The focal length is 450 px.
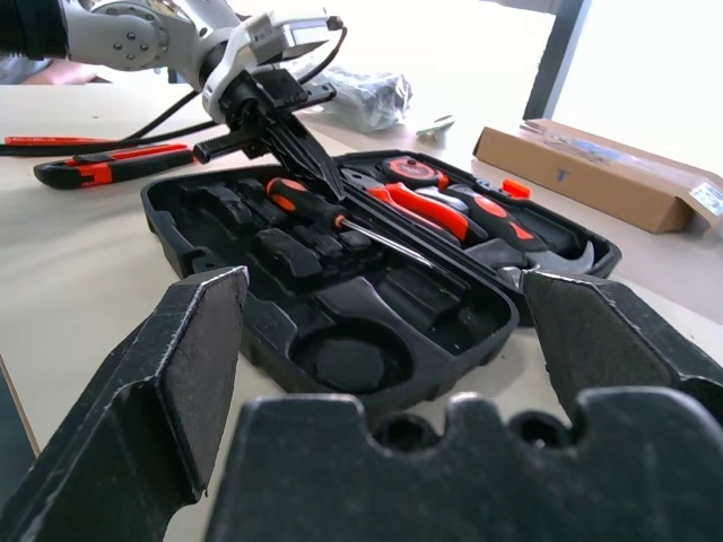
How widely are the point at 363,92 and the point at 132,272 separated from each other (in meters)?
0.504

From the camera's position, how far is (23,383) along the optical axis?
0.658ft

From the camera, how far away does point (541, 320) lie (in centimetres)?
9.3

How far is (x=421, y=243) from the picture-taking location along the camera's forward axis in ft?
0.969

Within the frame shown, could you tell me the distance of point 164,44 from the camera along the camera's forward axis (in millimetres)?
333

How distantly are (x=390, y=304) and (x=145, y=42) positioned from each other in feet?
0.877

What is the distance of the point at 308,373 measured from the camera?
0.201 meters

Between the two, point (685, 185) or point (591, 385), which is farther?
point (685, 185)

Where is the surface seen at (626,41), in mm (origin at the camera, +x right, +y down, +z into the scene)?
(415, -351, 677)

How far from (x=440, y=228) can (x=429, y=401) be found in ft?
0.476

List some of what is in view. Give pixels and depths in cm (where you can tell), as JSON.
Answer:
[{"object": "slim orange tester", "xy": [41, 140]}, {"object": "utility knife", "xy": [103, 171], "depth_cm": 36.2}]

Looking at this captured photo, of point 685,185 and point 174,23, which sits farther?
point 685,185

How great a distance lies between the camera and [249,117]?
0.341m

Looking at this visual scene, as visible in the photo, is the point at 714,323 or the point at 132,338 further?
the point at 714,323

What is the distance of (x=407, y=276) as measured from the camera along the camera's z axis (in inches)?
11.15

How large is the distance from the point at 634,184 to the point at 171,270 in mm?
478

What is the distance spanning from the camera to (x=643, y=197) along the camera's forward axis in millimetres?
480

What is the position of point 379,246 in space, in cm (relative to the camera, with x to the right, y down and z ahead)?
(1.6, -1.5, 30.6)
